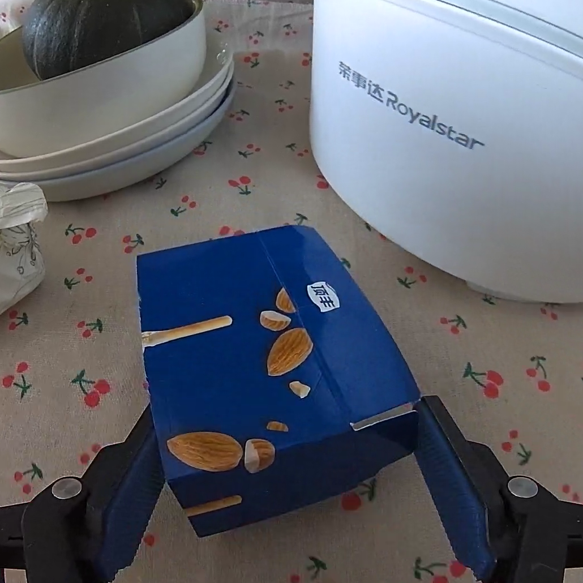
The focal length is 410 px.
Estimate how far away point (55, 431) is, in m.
0.122
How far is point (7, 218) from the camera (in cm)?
11.8
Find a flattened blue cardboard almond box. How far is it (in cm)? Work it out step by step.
Pixel: (261, 360)
Endpoints: (149, 400), (398, 348)
Size in the image = sqrt((398 - 149)**2 + (400 - 348)**2) = 254 px
Physical size ~ 6.4 cm
Depth = focal length * physical size / size in the image = 410 * 6.4 / 254 = 10.3 cm
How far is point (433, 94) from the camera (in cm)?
11.7
